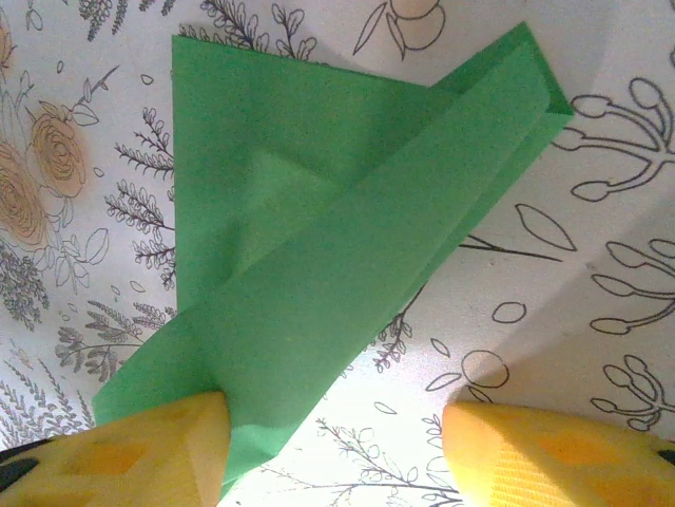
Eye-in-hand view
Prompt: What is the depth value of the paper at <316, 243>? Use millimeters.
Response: I'd estimate 80 millimeters.

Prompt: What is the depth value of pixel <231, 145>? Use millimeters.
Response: I'd estimate 92 millimeters.

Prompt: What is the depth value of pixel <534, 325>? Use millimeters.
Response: I'd estimate 74 millimeters.

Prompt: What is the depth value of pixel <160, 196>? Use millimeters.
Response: I'd estimate 112 millimeters.

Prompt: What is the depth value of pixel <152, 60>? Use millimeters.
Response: I'd estimate 98 millimeters.

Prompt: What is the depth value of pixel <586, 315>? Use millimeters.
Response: I'd estimate 69 millimeters.

